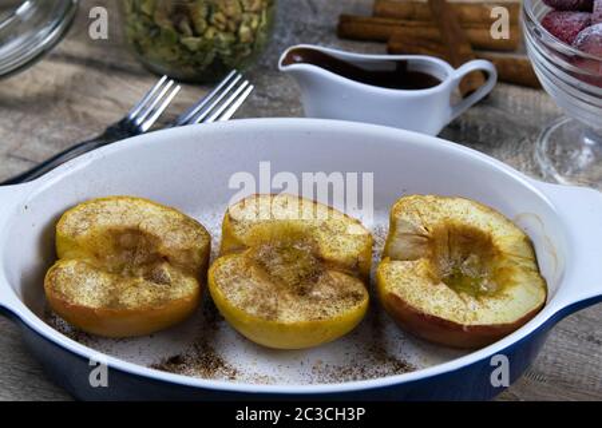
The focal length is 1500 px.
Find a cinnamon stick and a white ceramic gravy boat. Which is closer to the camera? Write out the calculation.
Cinnamon stick: at (419, 31), depth ≈ 100.4 cm
White ceramic gravy boat: at (383, 98), depth ≈ 87.3 cm
Comparison: 87.3 < 100.4
Closer: white ceramic gravy boat
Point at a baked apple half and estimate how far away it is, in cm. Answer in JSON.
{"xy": [458, 272], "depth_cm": 75.2}
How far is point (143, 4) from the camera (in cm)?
91.8
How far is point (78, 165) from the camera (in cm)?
77.5
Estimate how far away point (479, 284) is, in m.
0.744
